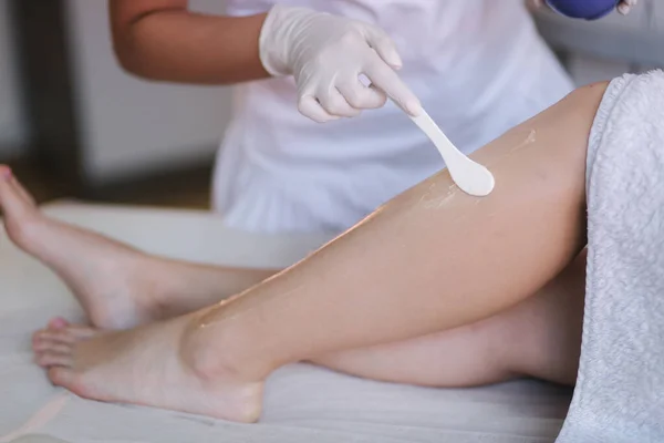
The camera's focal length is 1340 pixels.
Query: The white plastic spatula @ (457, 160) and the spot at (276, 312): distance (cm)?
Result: 23.9
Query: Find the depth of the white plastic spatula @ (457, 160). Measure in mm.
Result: 1278
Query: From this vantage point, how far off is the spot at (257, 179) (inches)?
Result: 71.6
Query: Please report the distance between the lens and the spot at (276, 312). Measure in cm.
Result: 134.1
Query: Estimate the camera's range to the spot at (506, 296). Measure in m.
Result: 1.306
